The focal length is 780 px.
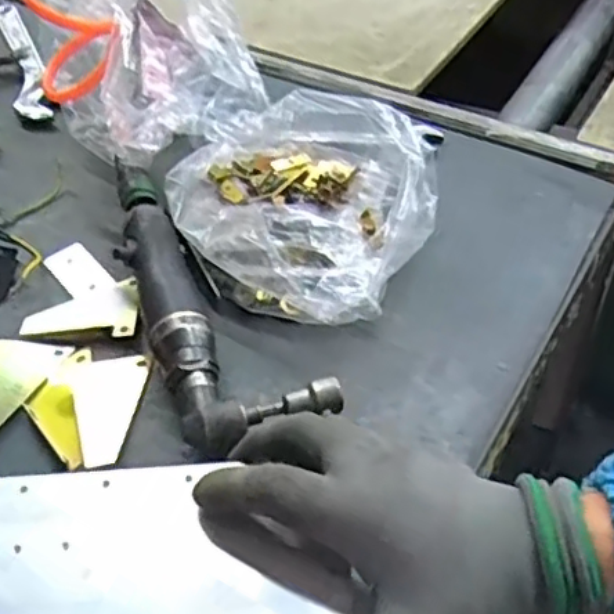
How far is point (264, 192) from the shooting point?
0.59 m

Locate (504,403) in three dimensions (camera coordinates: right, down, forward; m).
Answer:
(0.121, 0.059, 0.481)

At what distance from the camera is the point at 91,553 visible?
35.4 centimetres

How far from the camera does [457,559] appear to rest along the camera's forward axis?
0.30 metres

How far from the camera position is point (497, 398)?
485 millimetres

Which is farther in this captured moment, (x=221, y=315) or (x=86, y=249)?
(x=86, y=249)

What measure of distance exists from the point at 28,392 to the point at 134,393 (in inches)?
2.70

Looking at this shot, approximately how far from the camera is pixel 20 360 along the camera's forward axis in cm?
52.6

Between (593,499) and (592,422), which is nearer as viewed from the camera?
(593,499)

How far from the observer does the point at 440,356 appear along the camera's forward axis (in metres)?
0.52

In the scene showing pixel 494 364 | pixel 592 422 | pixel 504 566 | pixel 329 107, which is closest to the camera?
pixel 504 566

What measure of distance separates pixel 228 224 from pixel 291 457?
236 mm

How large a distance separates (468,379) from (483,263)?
0.11m

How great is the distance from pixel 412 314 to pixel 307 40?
0.37 metres

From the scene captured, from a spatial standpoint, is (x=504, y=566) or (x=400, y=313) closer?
(x=504, y=566)

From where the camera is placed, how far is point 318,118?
22.70 inches

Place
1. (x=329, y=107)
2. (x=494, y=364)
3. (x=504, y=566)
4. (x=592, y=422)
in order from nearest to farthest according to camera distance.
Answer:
(x=504, y=566) < (x=494, y=364) < (x=329, y=107) < (x=592, y=422)

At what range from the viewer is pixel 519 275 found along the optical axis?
0.56 meters

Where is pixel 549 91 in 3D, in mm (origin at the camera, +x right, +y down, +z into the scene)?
(234, -207, 747)

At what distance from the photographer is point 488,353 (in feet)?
1.69

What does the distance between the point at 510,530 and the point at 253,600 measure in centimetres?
11.0

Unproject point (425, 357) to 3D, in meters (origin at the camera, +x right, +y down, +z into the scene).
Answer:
(0.078, 0.033, 0.516)

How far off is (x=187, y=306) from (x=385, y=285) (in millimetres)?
134
